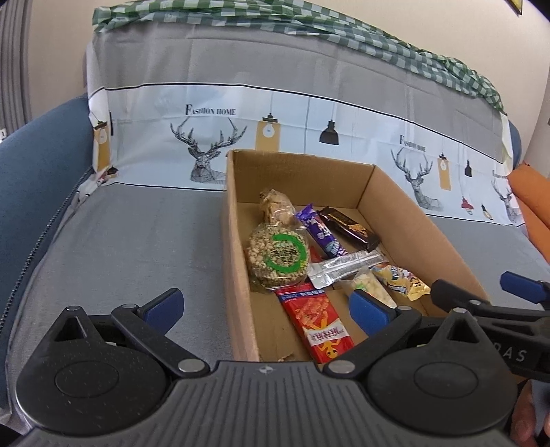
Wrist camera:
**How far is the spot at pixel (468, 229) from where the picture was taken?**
about 0.598m

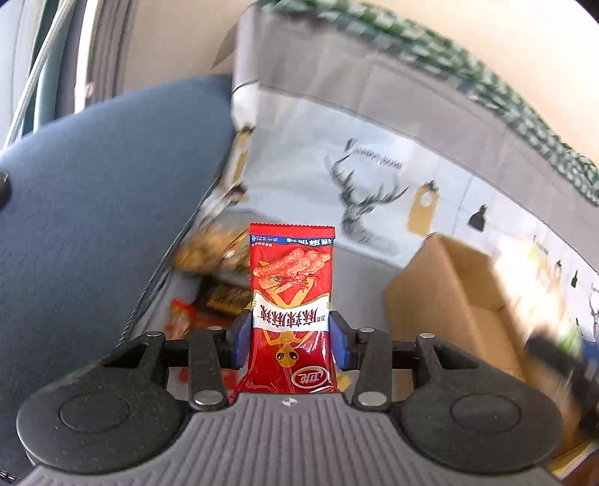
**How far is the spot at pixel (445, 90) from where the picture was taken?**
about 0.468m

